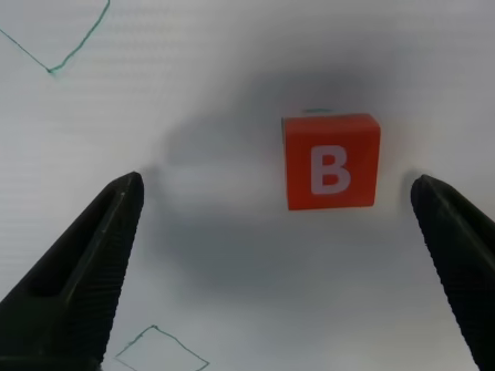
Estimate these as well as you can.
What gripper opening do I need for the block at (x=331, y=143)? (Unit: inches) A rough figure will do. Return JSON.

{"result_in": 1}

